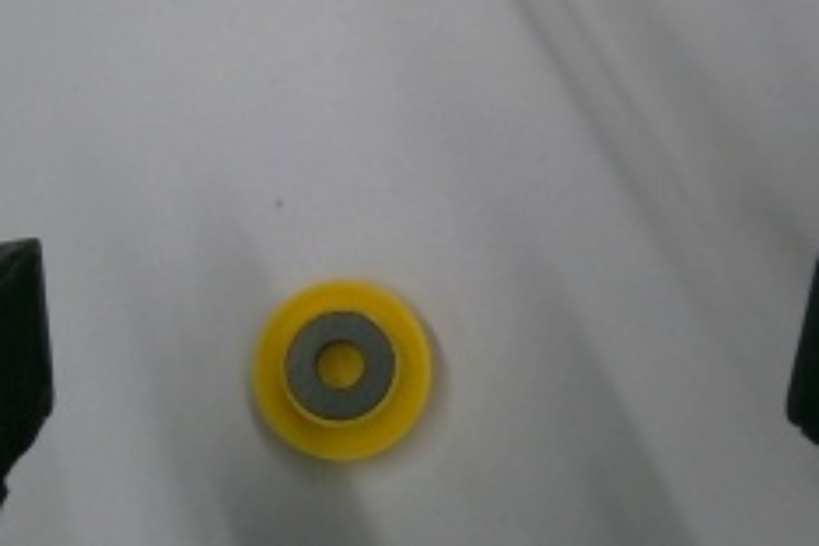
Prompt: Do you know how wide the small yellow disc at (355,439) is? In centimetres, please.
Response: 3.0 cm

